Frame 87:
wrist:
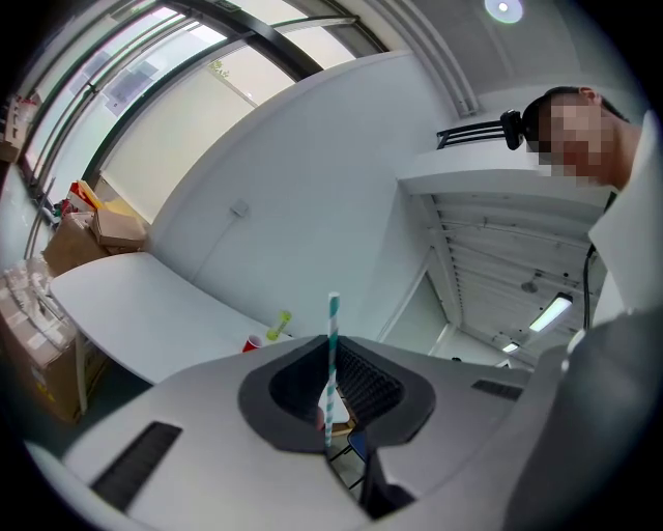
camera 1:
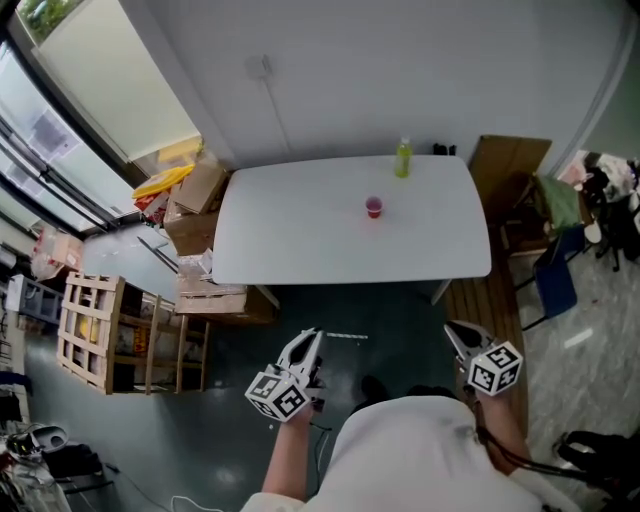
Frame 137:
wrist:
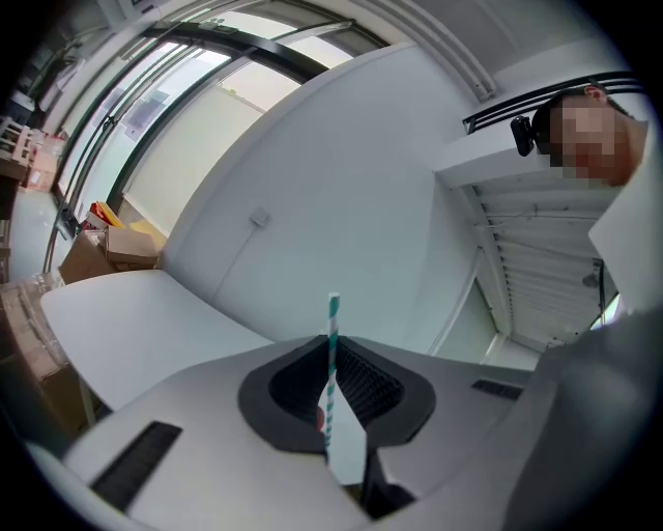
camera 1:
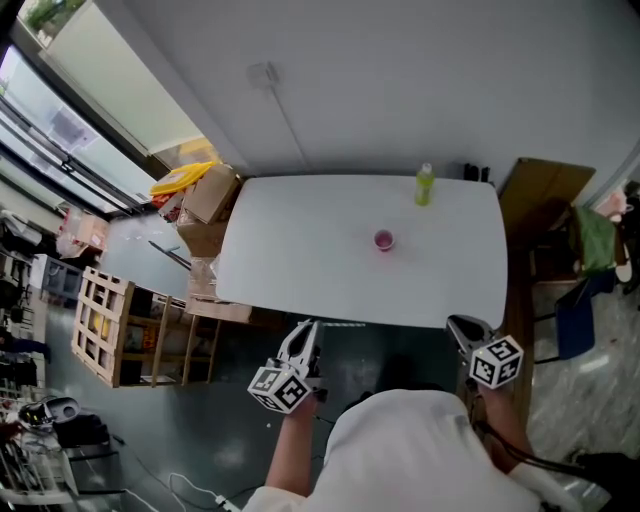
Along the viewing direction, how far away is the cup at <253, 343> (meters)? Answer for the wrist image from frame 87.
around 0.56 m

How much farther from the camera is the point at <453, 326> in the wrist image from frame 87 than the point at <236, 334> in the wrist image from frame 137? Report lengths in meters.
3.59 m

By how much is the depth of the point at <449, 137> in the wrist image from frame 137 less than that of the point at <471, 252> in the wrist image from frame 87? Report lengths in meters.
0.63 m

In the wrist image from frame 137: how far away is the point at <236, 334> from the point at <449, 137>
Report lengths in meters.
around 2.31 m

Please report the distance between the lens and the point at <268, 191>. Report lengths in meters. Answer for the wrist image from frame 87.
around 0.84 m

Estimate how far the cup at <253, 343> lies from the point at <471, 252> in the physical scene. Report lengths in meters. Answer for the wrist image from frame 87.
around 2.57 m

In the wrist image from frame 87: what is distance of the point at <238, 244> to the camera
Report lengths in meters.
around 0.83 m

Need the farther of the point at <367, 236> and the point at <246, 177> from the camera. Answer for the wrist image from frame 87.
the point at <367, 236>

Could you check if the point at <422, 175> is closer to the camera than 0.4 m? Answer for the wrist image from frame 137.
no

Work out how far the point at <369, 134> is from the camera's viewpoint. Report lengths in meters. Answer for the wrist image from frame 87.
around 1.06 m

